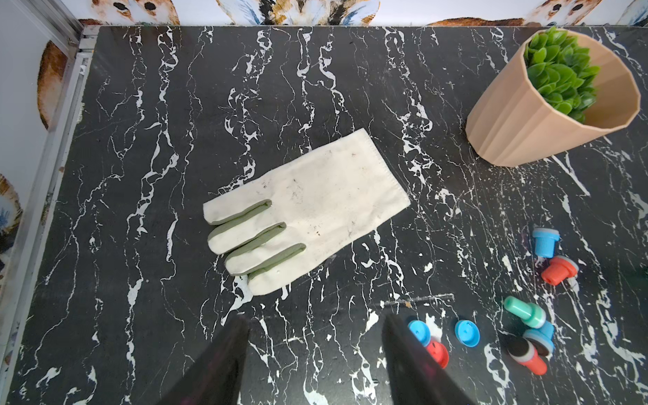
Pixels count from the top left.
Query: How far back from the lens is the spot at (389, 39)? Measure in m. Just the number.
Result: 0.427
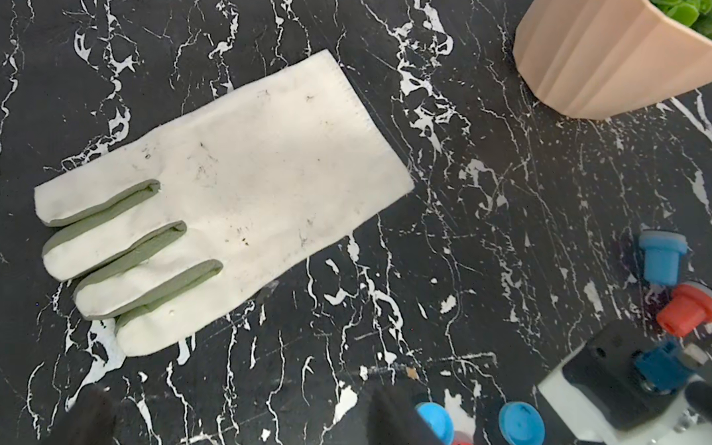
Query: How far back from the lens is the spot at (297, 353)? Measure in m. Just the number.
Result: 0.310
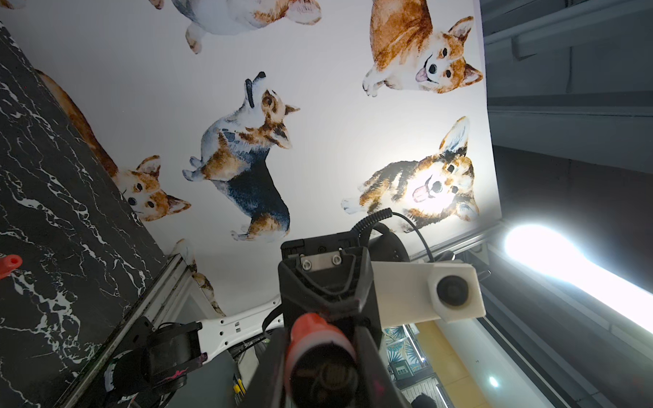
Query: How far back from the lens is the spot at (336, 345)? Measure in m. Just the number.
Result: 0.082
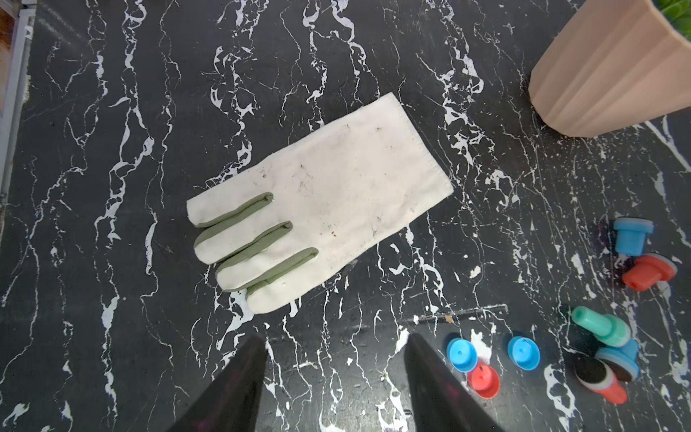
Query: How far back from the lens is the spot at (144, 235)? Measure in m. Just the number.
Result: 0.245
